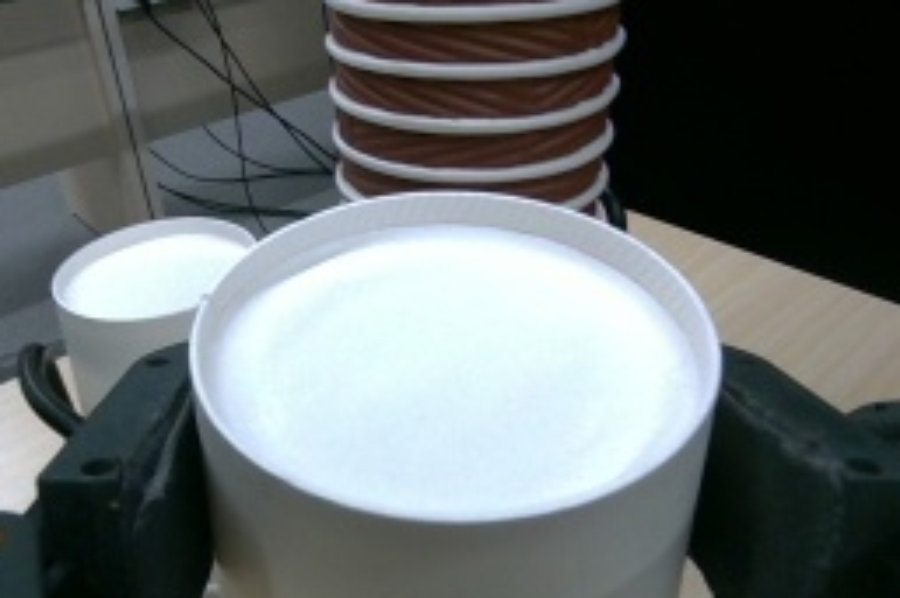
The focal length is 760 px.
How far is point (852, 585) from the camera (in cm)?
7.0
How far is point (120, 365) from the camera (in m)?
0.185
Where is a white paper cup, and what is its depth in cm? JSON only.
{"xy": [457, 351], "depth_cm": 8.7}
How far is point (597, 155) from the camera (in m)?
0.221
